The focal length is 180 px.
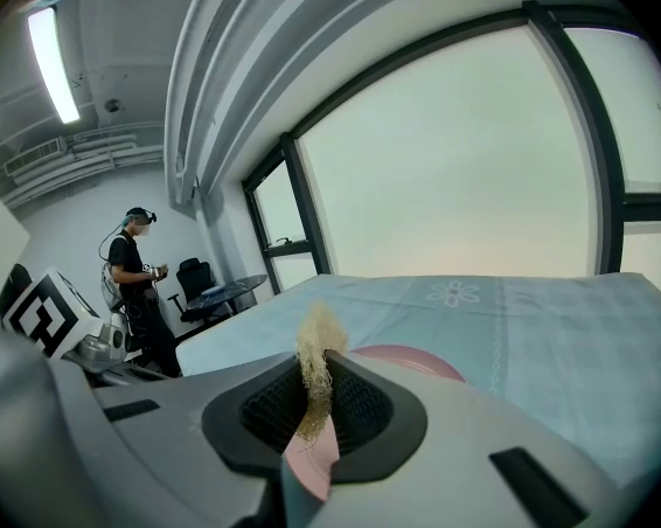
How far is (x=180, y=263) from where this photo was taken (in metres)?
2.073

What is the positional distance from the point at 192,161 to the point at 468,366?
7.255 feet

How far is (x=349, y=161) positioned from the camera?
1015mm

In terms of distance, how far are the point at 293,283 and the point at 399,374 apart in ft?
6.027

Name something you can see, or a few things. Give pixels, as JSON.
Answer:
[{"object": "sponge", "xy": [319, 348]}]

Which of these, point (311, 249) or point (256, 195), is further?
point (256, 195)

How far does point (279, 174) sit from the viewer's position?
1.449m

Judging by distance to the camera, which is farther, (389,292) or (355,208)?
(355,208)

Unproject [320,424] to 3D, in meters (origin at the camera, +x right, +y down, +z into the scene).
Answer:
(-0.005, 0.104, 0.091)

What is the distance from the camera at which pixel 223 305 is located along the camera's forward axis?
2316mm

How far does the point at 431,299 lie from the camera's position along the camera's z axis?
0.467 metres

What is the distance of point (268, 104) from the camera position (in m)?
0.799

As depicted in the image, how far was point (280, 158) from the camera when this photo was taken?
51.59 inches

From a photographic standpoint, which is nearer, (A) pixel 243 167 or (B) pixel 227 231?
(A) pixel 243 167

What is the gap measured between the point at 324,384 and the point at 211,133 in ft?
5.710

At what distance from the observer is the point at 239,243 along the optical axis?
5.962ft

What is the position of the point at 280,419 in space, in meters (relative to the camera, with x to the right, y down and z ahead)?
(-0.024, 0.080, 0.070)

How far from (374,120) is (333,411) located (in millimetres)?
1177
